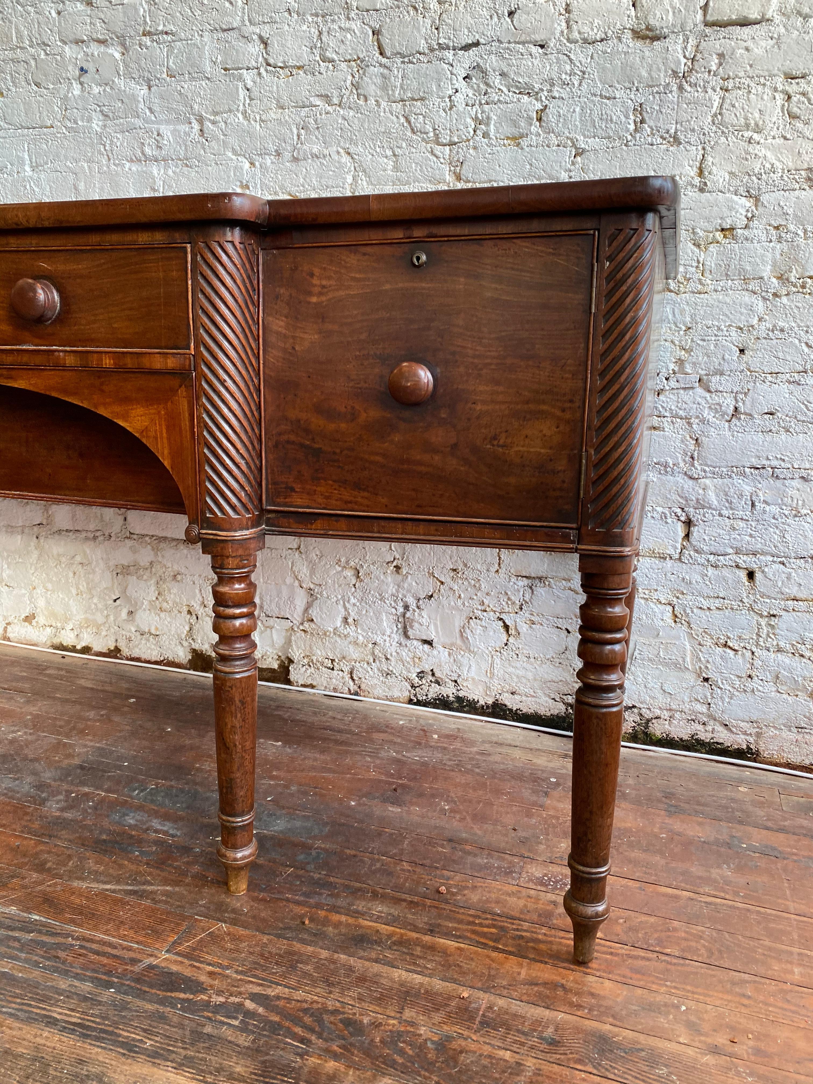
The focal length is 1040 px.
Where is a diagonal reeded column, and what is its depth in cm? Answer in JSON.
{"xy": [232, 516], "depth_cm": 136.2}
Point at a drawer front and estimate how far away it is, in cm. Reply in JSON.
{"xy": [465, 356], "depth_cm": 127.9}
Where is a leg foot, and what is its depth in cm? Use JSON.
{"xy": [596, 745], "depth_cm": 132.7}
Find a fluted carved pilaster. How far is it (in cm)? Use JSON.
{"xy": [229, 378], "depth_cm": 132.8}
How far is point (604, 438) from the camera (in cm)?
125.3
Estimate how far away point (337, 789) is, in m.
1.79
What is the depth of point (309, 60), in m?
2.03
